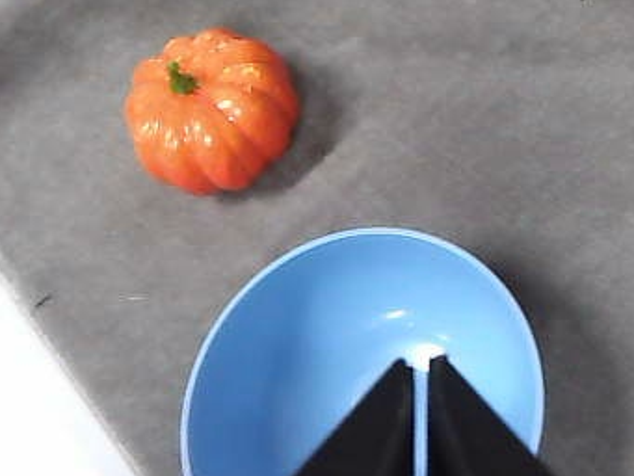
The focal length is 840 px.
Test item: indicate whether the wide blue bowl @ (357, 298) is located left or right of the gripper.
left
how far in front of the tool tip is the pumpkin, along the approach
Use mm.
roughly 273 mm
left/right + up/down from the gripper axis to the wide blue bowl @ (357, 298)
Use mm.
left: 26 mm, then down: 104 mm
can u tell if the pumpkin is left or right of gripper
left
